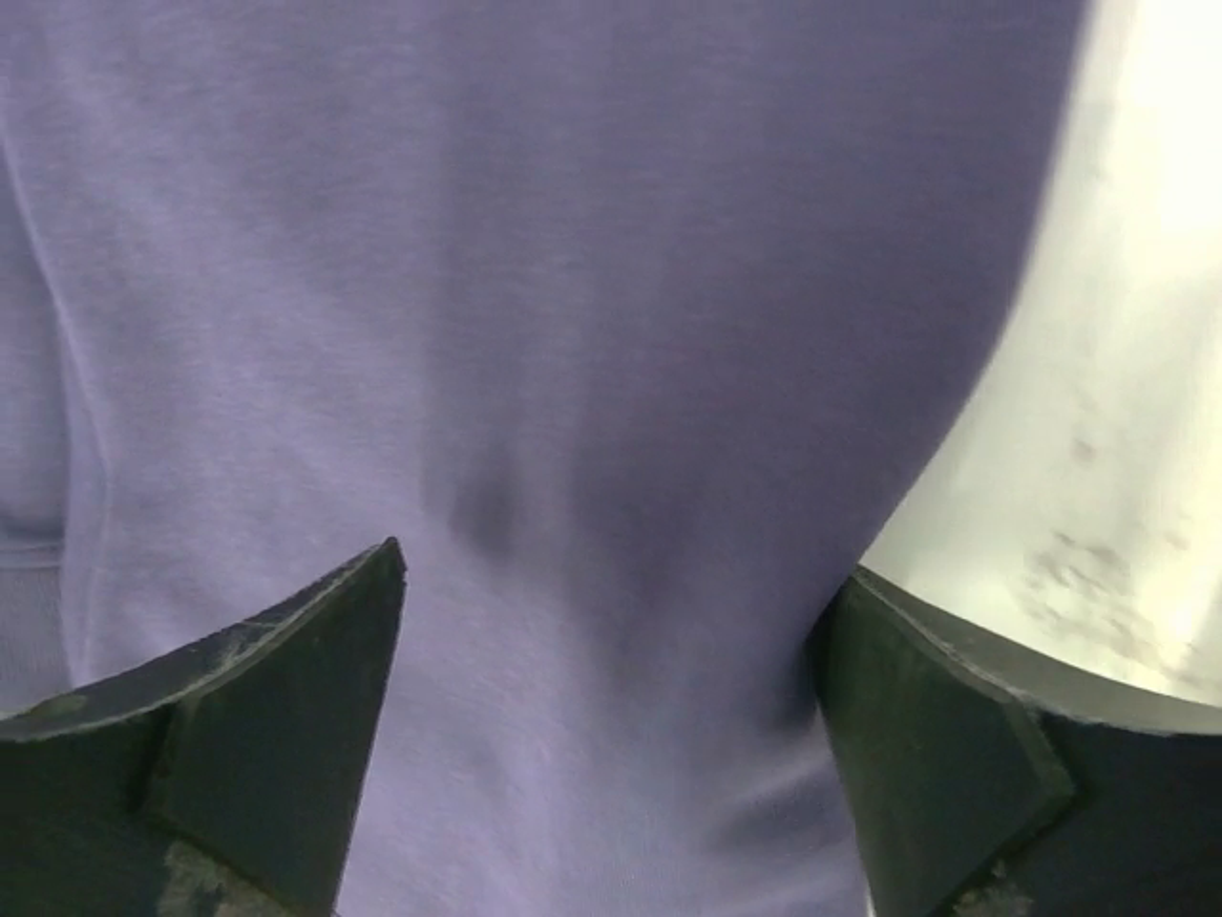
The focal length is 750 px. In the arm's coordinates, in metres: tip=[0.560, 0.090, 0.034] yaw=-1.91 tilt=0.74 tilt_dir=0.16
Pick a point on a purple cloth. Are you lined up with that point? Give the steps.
Purple cloth: pixel (604, 300)
Going straight down, the gripper lands at: (604, 559)
Error right in the image ≈ 0.001 m
Error up in the image ≈ 0.051 m
Image right, in the arm's axes = (cos(yaw), sin(yaw)) = (cos(-1.91), sin(-1.91)) = (-0.333, -0.943)
Image up, in the arm's axes = (-sin(yaw), cos(yaw)) = (0.943, -0.333)
Move = error right × image right + error up × image up = 0.001 × (-0.333, -0.943) + 0.051 × (0.943, -0.333) = (0.048, -0.018) m
New position = tip + move = (0.560, 0.090) + (0.048, -0.018) = (0.608, 0.072) m
Distance to move = √(0.048² + (-0.018)²) = 0.051 m
Lined up (within 0.02 m)? 0.051 ≥ 0.02, so no
